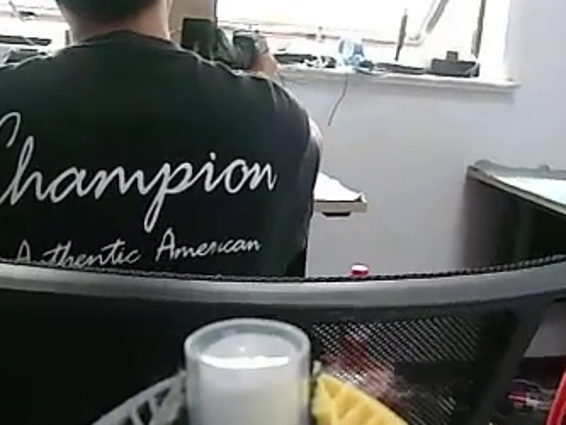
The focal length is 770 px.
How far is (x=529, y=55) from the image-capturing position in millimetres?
2514

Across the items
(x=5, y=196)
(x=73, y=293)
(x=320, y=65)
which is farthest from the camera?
(x=320, y=65)

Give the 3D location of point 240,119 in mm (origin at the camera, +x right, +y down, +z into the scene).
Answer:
(-40, -88, 729)

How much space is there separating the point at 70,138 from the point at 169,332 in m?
0.250

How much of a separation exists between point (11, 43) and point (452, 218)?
1485 mm

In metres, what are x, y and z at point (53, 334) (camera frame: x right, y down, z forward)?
(-0.151, 0.080, 0.501)

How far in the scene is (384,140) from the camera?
2.471 meters

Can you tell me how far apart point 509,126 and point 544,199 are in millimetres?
507

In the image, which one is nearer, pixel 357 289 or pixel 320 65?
pixel 357 289

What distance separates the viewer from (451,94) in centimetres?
249.0

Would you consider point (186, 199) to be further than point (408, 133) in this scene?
No

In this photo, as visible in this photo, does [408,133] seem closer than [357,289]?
No

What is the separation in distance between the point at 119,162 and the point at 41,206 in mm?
79

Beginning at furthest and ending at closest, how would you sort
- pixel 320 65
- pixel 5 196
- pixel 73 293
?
1. pixel 320 65
2. pixel 5 196
3. pixel 73 293

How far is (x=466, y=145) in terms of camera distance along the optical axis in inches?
99.82

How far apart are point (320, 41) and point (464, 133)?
560 millimetres

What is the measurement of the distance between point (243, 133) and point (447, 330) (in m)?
0.283

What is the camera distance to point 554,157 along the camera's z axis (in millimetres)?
2605

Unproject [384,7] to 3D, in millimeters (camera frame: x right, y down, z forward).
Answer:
(321, -644, 2448)

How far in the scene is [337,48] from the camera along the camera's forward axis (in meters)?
2.444

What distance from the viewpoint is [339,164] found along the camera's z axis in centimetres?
245.0

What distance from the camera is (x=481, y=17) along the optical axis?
98.34 inches

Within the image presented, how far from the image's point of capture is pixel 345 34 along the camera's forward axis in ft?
8.002
